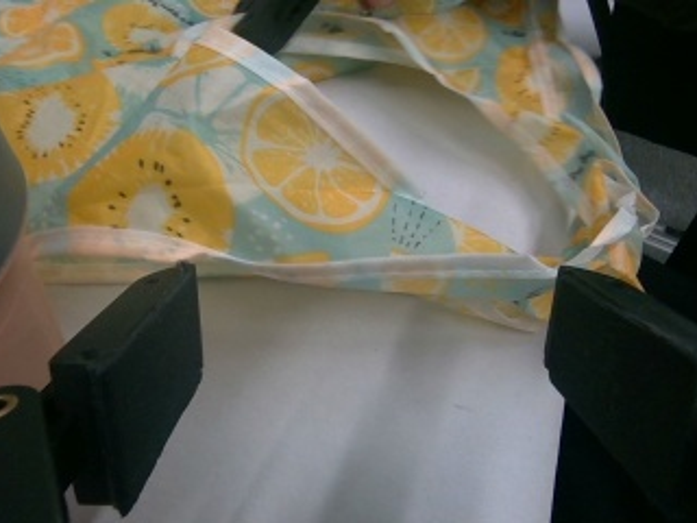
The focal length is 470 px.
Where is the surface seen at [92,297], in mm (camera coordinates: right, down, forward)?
(-89, 12, 160)

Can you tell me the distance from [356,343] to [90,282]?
9.5 centimetres

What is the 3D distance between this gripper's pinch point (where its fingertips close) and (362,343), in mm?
56

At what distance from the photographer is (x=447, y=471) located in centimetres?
14.2

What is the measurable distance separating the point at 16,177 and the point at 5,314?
2.8 cm

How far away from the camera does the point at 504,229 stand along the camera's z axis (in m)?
0.20

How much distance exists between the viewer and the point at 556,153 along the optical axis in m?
0.22

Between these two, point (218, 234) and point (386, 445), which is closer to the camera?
point (386, 445)

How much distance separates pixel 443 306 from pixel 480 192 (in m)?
0.06

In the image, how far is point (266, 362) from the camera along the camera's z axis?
0.508 ft

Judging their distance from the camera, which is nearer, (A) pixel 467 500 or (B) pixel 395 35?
(A) pixel 467 500

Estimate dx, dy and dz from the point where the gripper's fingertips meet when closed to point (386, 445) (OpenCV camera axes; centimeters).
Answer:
(0.6, 4.9, 3.0)

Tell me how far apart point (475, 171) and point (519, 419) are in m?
0.11

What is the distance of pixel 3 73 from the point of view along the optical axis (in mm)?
202

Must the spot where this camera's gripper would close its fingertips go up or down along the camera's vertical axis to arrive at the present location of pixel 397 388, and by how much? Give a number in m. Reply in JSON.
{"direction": "down", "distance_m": 0.035}

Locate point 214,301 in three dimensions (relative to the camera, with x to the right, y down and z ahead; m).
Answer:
(-0.047, 0.014, 0.165)

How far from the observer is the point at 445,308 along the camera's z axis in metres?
0.18

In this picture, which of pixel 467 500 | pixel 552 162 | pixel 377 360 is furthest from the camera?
pixel 552 162

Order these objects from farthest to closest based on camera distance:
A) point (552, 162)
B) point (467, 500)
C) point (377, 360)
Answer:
point (552, 162) > point (377, 360) > point (467, 500)

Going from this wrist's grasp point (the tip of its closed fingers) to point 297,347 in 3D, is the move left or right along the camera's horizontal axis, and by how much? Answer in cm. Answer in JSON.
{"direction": "left", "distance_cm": 2.3}

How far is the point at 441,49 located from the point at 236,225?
15.7cm

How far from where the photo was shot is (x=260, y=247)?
6.61 inches

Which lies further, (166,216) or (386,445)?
(166,216)

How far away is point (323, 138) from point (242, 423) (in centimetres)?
11.1

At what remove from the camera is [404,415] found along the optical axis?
5.96 inches

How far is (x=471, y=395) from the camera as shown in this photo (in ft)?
0.52

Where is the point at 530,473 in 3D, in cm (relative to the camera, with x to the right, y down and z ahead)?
(5.6, 6.5, 14.6)
